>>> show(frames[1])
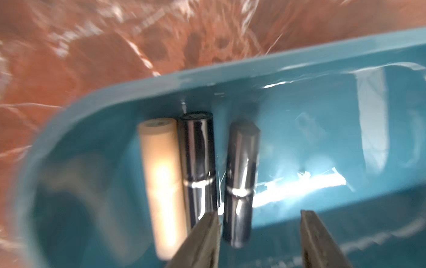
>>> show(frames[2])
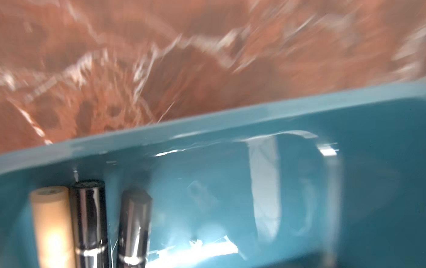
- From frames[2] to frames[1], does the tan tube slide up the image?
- Yes
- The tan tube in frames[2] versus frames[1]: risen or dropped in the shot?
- Dropped
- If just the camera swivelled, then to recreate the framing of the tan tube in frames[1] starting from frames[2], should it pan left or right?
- Left
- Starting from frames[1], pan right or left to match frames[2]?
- Right
